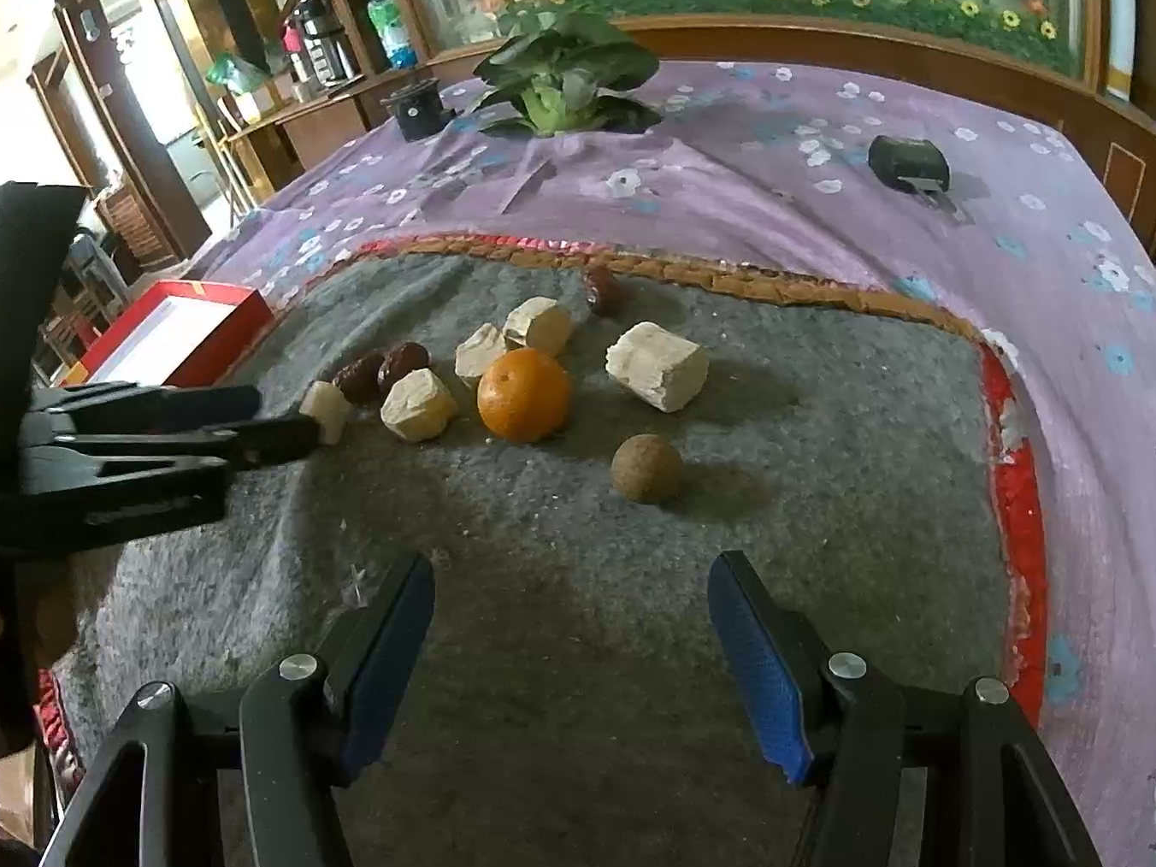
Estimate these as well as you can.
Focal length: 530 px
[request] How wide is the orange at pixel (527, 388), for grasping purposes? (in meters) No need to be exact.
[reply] 0.03 m
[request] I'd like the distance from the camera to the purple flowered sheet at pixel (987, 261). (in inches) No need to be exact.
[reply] 8 in
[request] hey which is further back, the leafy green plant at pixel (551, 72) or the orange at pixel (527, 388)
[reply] the leafy green plant
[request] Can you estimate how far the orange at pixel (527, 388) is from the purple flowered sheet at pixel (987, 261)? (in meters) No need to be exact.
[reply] 0.26 m
